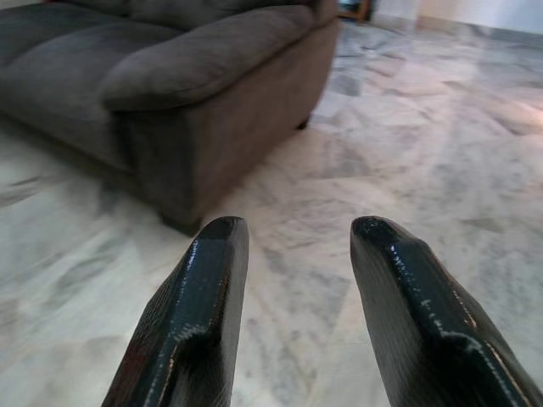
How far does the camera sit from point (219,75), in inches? 30.7 inches.
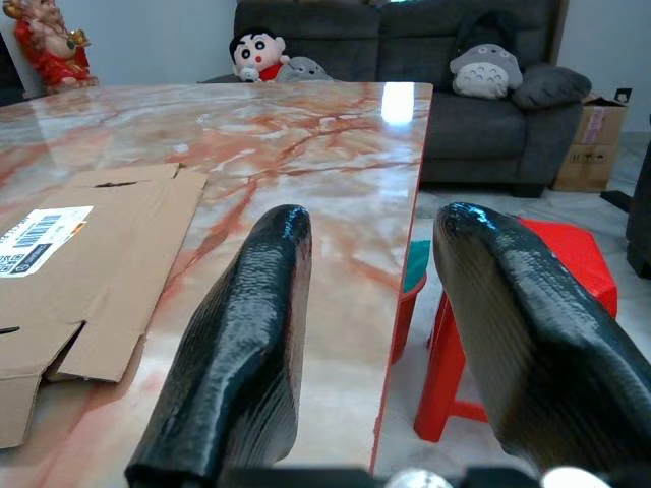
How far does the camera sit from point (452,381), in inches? 29.8 inches.
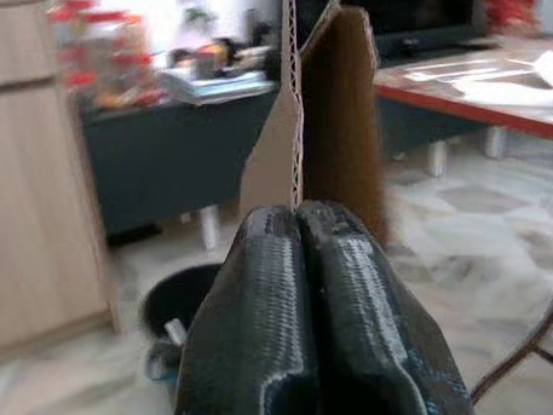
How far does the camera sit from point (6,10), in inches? 35.6 inches.
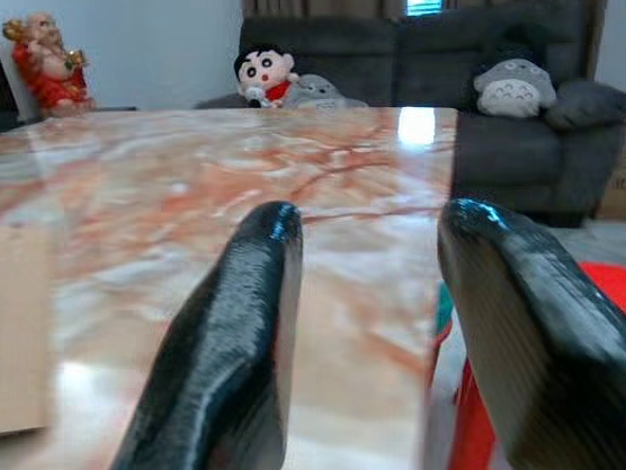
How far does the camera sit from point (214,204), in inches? 17.6 inches.
